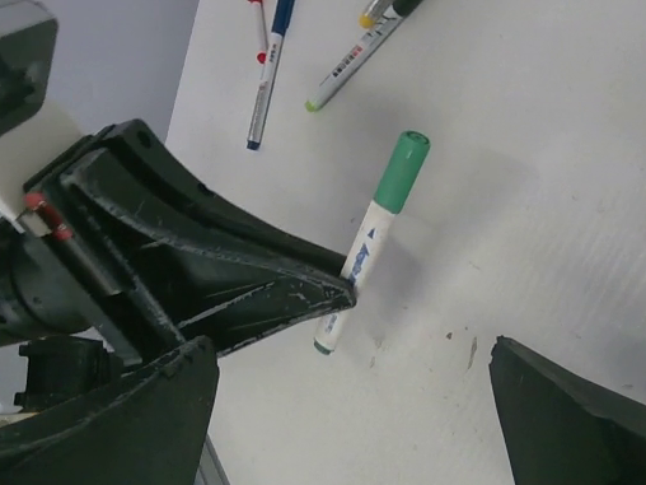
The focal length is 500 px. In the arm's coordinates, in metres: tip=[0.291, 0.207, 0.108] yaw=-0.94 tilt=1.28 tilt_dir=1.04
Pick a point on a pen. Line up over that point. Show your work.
Pen: at (285, 5)
Spot straight below the gripper: (534, 357)
Gap right in the image ≈ -0.203 m
Gap up in the image ≈ 0.300 m
Image right, in the arm's axes = (cos(yaw), sin(yaw)) = (cos(-0.94), sin(-0.94)) = (0.590, -0.808)
Image up, in the arm's axes = (-sin(yaw), cos(yaw)) = (0.808, 0.590)
Move = gap right * image right + gap up * image up = -0.203 * (0.590, -0.808) + 0.300 * (0.808, 0.590) = (0.123, 0.341) m
New position = tip + move = (0.291, 0.207) + (0.123, 0.341) = (0.414, 0.548) m
Length of the move = sqrt(0.123^2 + 0.341^2) = 0.363 m
Lined up to begin with (within 0.02 m)? 0.363 >= 0.02, so no
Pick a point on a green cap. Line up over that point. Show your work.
Green cap: at (412, 148)
Spot straight below the gripper: (534, 357)
Gap right in the image ≈ -0.001 m
Gap up in the image ≈ 0.073 m
Image right, in the arm's axes = (cos(yaw), sin(yaw)) = (cos(-0.94), sin(-0.94)) = (0.590, -0.808)
Image up, in the arm's axes = (-sin(yaw), cos(yaw)) = (0.808, 0.590)
Move = gap right * image right + gap up * image up = -0.001 * (0.590, -0.808) + 0.073 * (0.808, 0.590) = (0.058, 0.044) m
New position = tip + move = (0.291, 0.207) + (0.058, 0.044) = (0.349, 0.251) m
Length of the move = sqrt(0.058^2 + 0.044^2) = 0.073 m
Lined up to begin with (within 0.02 m)? 0.073 >= 0.02, so no
